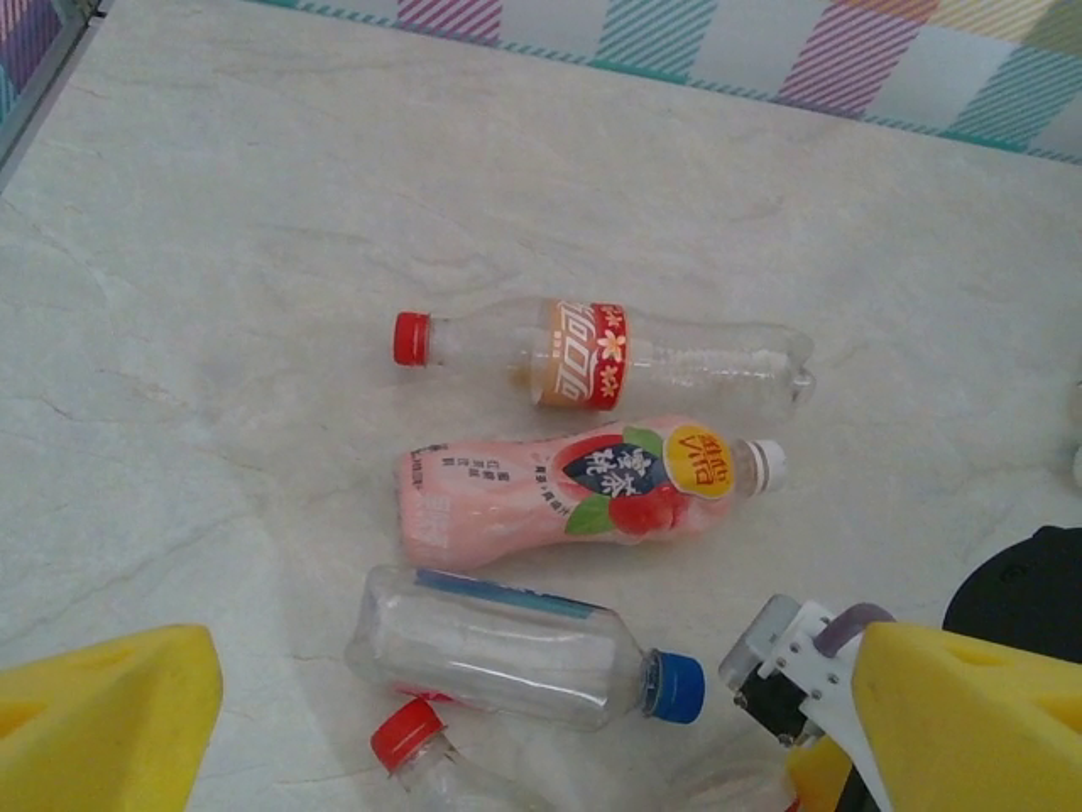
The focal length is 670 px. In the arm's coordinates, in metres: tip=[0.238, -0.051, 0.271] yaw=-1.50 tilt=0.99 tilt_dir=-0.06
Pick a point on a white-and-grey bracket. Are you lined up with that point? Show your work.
White-and-grey bracket: at (786, 660)
Where the gripper would land if lowered vertically: (433, 746)
Offset right in the picture: about 0.111 m
Offset up in the picture: about 0.020 m
Picture right, in the arm's axes = (cos(yaw), sin(yaw)) = (cos(-1.50), sin(-1.50)) = (0.071, -0.997)
Picture up, in the arm's axes = (-sin(yaw), cos(yaw)) = (0.997, 0.071)
Move = offset right * picture right + offset up * picture up = 0.111 * (0.071, -0.997) + 0.020 * (0.997, 0.071) = (0.028, -0.109) m
Target = tip + move = (0.238, -0.051) + (0.028, -0.109) = (0.266, -0.160) m
Distance to move = sqrt(0.028^2 + (-0.109)^2) = 0.113 m
Lined up (within 0.02 m)? 0.113 >= 0.02, so no
